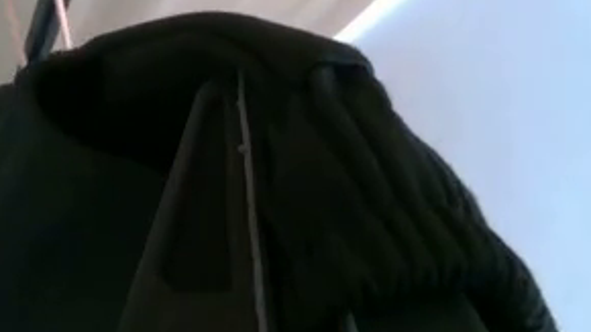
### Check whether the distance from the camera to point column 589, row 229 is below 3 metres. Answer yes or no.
yes

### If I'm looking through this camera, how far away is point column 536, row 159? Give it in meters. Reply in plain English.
The camera is 1.25 metres from point column 536, row 159.

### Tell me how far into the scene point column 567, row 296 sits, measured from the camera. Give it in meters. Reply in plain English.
It's 1.28 metres away.

